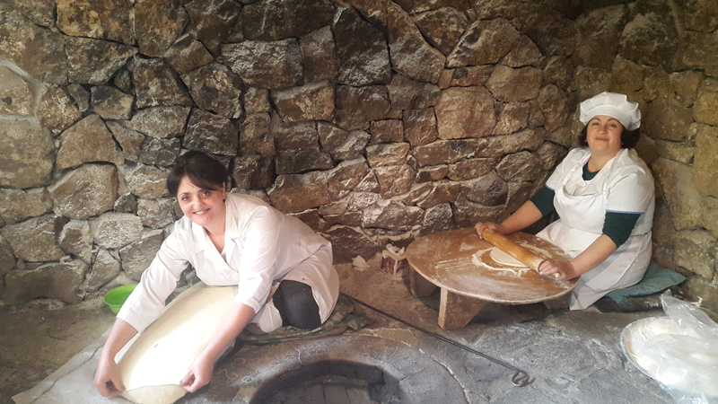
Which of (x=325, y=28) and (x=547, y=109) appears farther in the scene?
(x=547, y=109)

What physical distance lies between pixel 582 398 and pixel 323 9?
2347 millimetres

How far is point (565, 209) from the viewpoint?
2.66 metres

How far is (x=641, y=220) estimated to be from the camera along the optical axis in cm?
250

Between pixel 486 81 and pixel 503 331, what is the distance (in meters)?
1.56

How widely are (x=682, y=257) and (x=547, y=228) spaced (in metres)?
0.78

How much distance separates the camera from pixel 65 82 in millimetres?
2314

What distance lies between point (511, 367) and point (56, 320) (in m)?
2.59

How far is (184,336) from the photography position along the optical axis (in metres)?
2.11

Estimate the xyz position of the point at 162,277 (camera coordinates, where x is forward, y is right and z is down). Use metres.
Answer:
(2.22, -0.99, 0.38)

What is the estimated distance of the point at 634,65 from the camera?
2.75m

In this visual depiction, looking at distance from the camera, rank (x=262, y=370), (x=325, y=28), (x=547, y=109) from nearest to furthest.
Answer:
(x=262, y=370) < (x=325, y=28) < (x=547, y=109)

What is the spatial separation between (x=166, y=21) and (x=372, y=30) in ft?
3.66

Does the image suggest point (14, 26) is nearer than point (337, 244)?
Yes

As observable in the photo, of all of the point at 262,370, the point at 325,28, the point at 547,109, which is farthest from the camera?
the point at 547,109

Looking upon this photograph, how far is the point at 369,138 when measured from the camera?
9.27 ft

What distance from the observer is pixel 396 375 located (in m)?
2.10

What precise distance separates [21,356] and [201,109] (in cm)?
162

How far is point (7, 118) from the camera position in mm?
2332

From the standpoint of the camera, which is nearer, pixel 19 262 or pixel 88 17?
pixel 88 17

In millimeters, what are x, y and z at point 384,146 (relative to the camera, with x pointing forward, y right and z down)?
(2863, 166, -359)

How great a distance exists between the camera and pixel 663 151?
2.70 m

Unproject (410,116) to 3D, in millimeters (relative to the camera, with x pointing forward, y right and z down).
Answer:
(2820, 330, -549)
